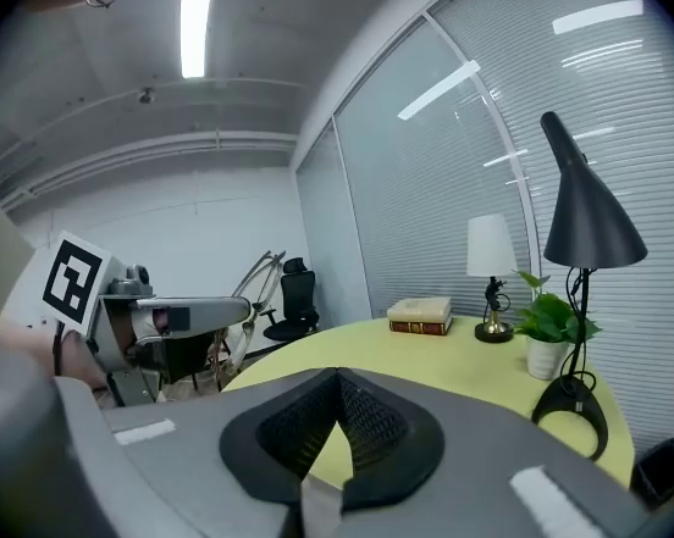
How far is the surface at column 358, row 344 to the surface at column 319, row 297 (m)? 1.75 m.
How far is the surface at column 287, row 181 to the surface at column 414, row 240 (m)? 2.20 m.
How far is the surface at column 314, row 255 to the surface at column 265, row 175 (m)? 1.39 m.
